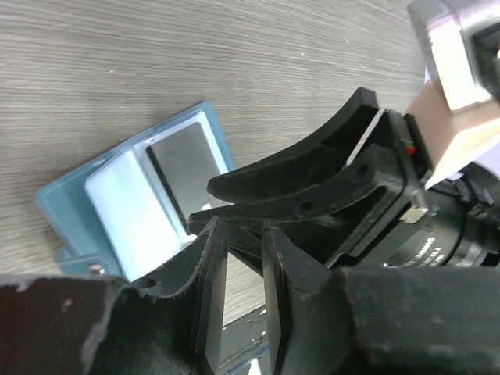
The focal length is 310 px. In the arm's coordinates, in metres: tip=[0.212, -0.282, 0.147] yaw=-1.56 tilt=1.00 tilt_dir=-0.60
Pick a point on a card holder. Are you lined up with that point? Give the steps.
Card holder: pixel (74, 203)
Going straight down, the gripper lands at: (145, 200)
Gap right in the picture ≈ -0.046 m
Gap up in the picture ≈ 0.000 m
Picture right, in the arm's axes = (cos(yaw), sin(yaw)) = (cos(-1.56), sin(-1.56)) = (0.011, -1.000)
Picture up, in the arm's axes = (-sin(yaw), cos(yaw)) = (1.000, 0.011)
Move = gap right × picture right + gap up × picture up = -0.046 × (0.011, -1.000) + 0.000 × (1.000, 0.011) = (-0.001, 0.046) m
Goal = tip + move = (0.212, -0.282) + (-0.001, 0.046) = (0.211, -0.236) m
Distance to move = √((-0.001)² + 0.046²) = 0.046 m
Lined up (within 0.02 m)? 0.046 ≥ 0.02, so no
